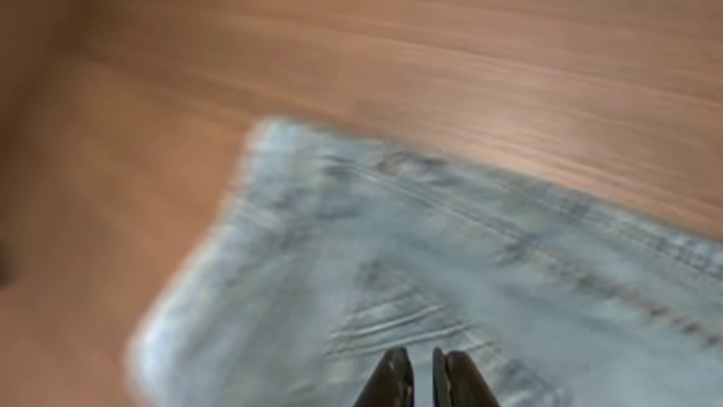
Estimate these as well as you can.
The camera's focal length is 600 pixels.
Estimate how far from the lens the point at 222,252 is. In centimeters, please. 32.2 centimeters
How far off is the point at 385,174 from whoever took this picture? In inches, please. 11.7 inches
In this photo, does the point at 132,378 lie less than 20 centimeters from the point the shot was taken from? no
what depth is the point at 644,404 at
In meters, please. 0.212 meters
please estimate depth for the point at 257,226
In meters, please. 0.319 meters
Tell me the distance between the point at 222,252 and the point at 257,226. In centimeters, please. 2.3 centimeters
